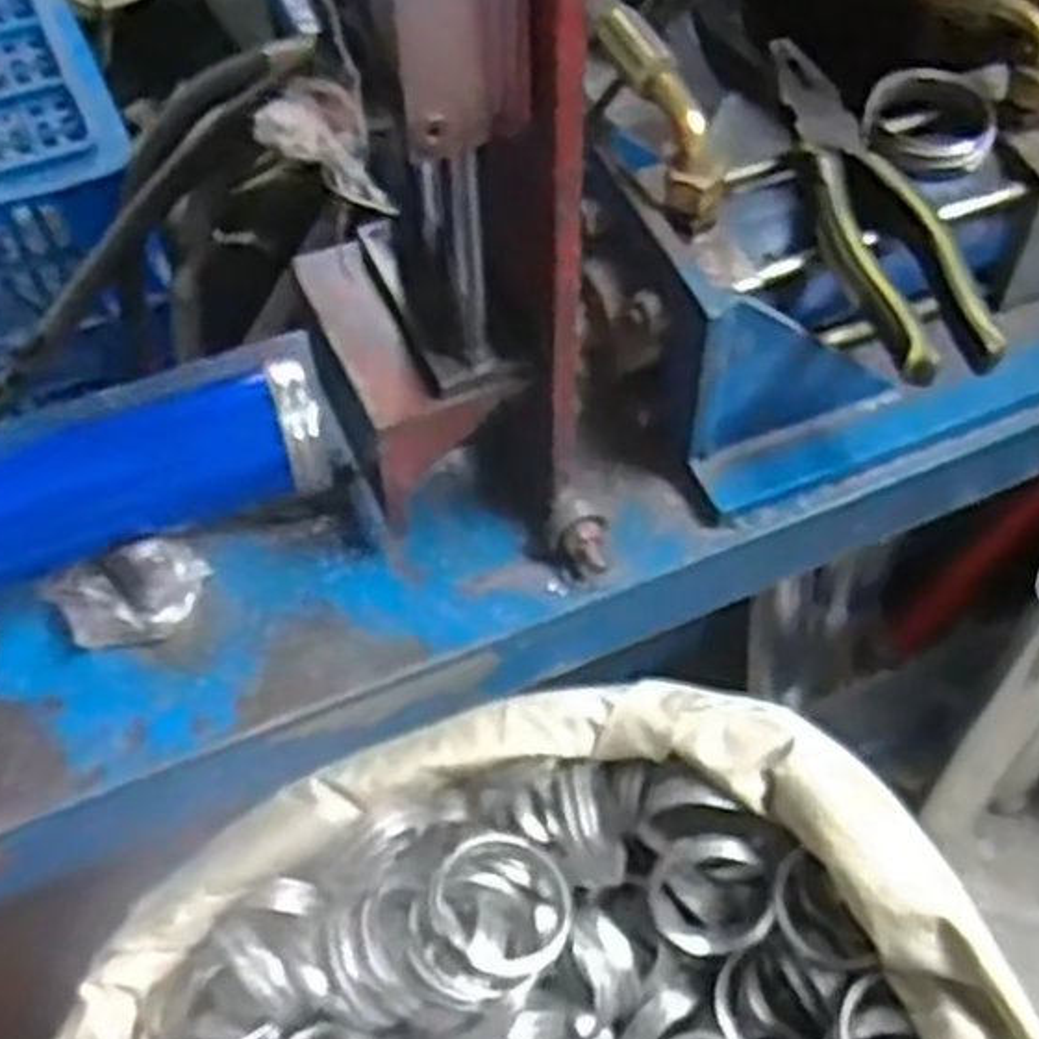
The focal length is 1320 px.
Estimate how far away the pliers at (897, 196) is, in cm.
58.3
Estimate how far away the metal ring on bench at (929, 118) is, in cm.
61.4
